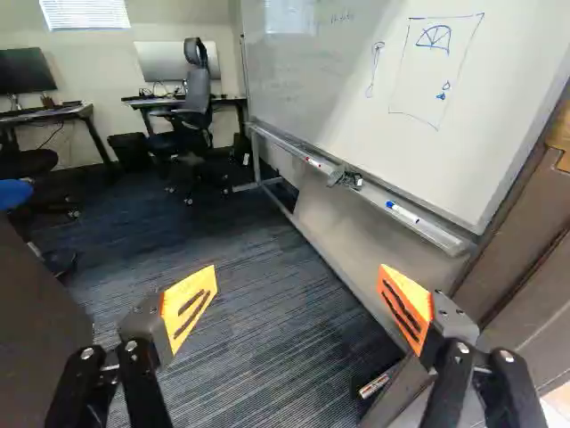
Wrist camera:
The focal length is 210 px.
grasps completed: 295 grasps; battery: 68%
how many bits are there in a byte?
eight

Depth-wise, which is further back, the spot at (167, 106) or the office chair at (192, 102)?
spot at (167, 106)

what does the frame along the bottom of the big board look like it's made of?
metal

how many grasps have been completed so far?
295 grasps have been completed so far.

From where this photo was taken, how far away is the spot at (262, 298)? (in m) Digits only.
1.18

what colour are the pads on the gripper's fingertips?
orange with dark stripes

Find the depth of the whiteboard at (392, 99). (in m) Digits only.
0.63

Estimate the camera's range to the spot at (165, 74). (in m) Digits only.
2.35

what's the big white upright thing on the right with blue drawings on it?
a whiteboard

